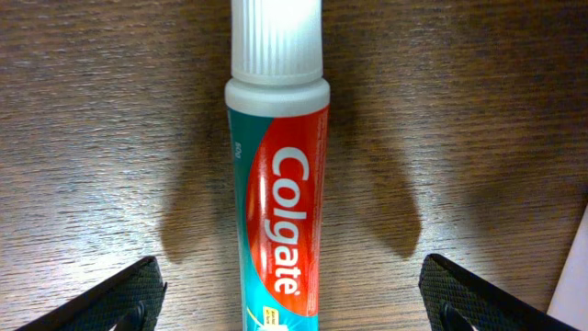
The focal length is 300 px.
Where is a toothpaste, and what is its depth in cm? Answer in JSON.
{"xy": [277, 90], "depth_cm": 5.6}
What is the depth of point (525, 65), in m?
0.072
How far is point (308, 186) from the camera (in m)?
0.064
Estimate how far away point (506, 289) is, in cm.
11.1
